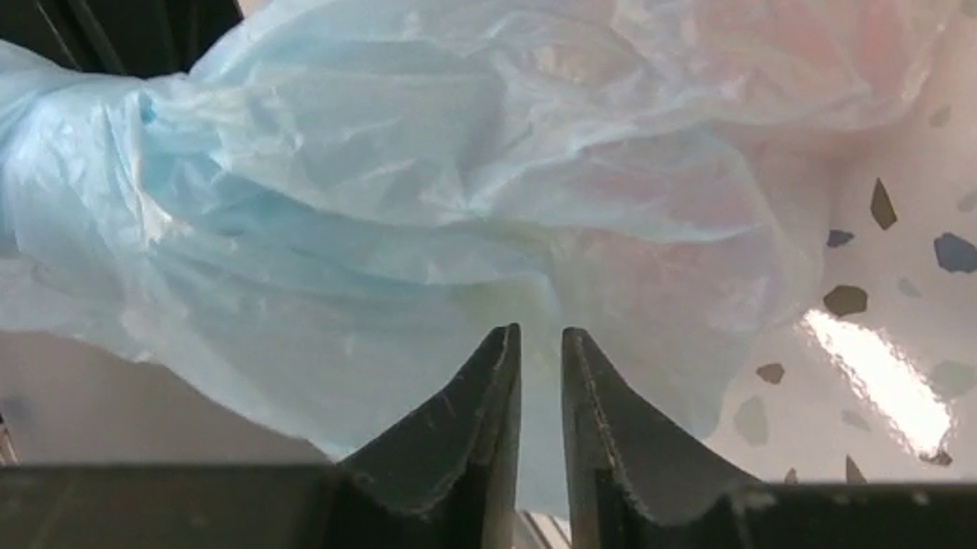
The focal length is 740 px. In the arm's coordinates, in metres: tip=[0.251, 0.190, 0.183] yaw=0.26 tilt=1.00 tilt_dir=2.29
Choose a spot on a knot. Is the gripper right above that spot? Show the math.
Knot: at (64, 152)
Going straight down, the gripper lands at: (791, 292)
Gap right in the picture ≈ -0.045 m
Gap up in the picture ≈ 0.036 m
Picture right, in the arm's axes = (cos(yaw), sin(yaw)) = (cos(0.26), sin(0.26)) = (0.966, 0.257)
Picture up, in the arm's axes = (-sin(yaw), cos(yaw)) = (-0.257, 0.966)
Move = gap right × picture right + gap up × picture up = -0.045 × (0.966, 0.257) + 0.036 × (-0.257, 0.966) = (-0.053, 0.023) m
Goal = tip + move = (0.251, 0.190) + (-0.053, 0.023) = (0.198, 0.213) m
Distance to move = √((-0.053)² + 0.023²) = 0.058 m
Lined up (within 0.02 m)? 0.058 ≥ 0.02, so no
